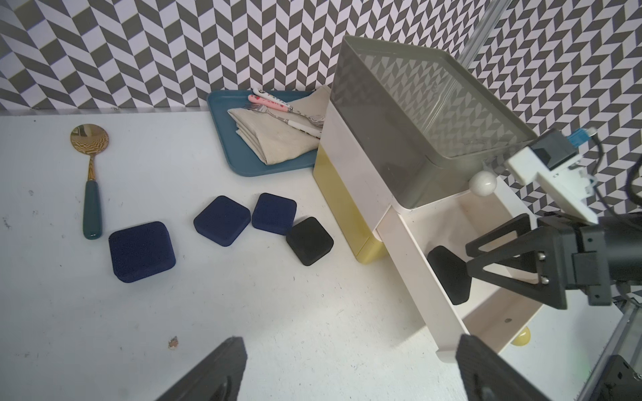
Operator: Depth to the gold spoon at pixel (91, 180), please. Measure in cm.
Robot: ~30.8 centimeters
Operator: What distance is point (476, 53) from the camera at in cm?
Robot: ~69.6 centimeters
Operator: What is the Euclidean distance between point (74, 166) and the gold spoon at pixel (91, 180) in cm?
Robot: ~4.5 centimeters
Operator: Estimate, in the real 3D scene, the distance from point (494, 212) to point (524, 153). Measure in cm.
Robot: ~15.4 centimeters
Operator: Ranking point (449, 71) and point (524, 153) by distance from the camera, which comes out farther?
Robot: point (449, 71)
Operator: Of the two, point (583, 213) and point (85, 217), which one is farther back?
Robot: point (85, 217)
Operator: Would point (74, 166) be more than 21 centimeters from the camera in this shot? (Y/N)
Robot: Y
Operator: the depth at point (494, 212) in cm?
Robot: ~35.4 centimeters
